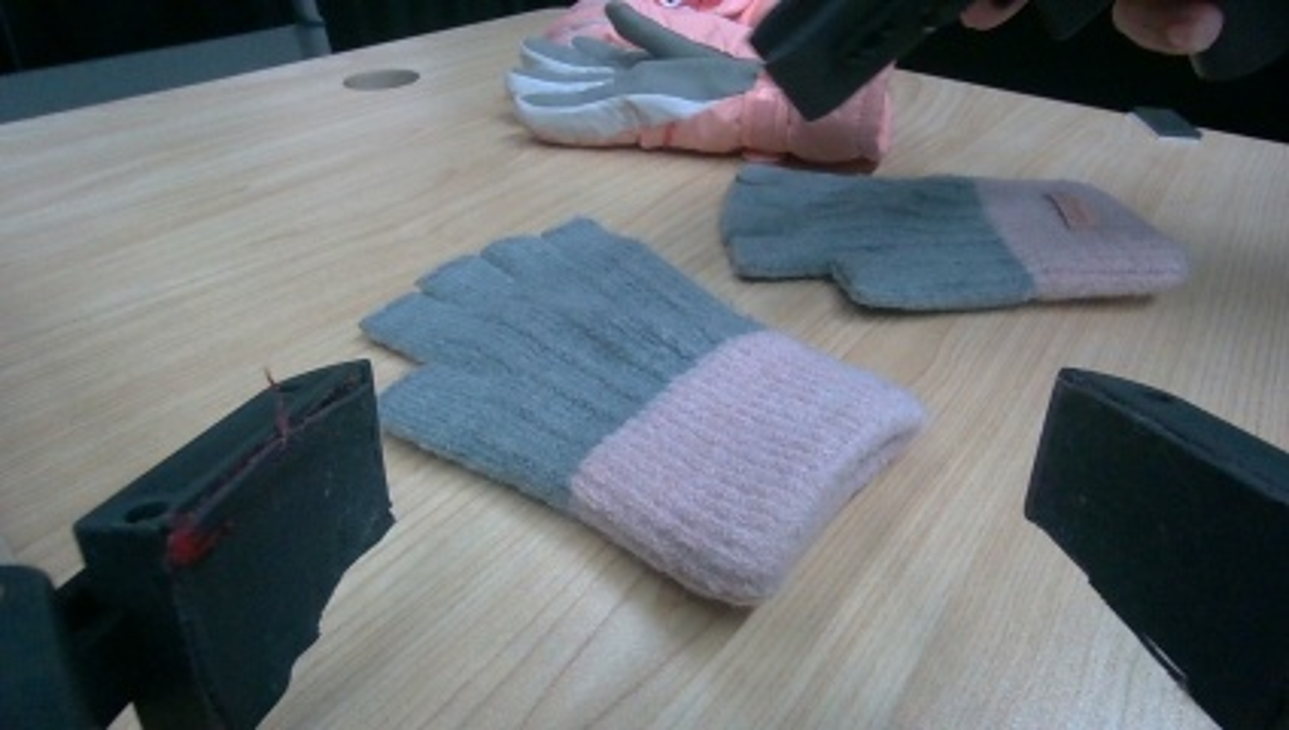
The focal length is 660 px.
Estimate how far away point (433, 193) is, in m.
0.30
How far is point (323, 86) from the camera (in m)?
0.43
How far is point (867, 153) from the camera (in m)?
0.30
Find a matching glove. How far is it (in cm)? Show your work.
Location: (940, 235)
Opposite edges: (720, 233), (1188, 256)
Size in the image = √((1188 - 720)² + (256 - 233)²) = 469 px
True size ≈ 16.5 cm
Distance = focal length · true size / size in the image = 660 · 16.5 / 469 = 23.2 cm
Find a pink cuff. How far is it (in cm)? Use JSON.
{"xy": [746, 460], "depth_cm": 14.6}
